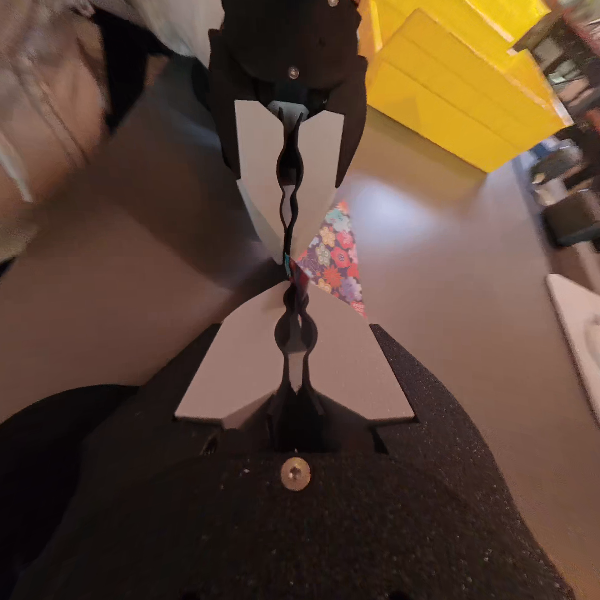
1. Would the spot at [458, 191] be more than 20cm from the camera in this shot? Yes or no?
Yes
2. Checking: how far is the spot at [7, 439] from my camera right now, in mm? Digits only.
100
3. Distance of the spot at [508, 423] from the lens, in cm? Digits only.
23.3
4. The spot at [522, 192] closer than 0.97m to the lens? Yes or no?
Yes
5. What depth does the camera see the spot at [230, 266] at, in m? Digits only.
0.185
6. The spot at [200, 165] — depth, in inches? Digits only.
8.1
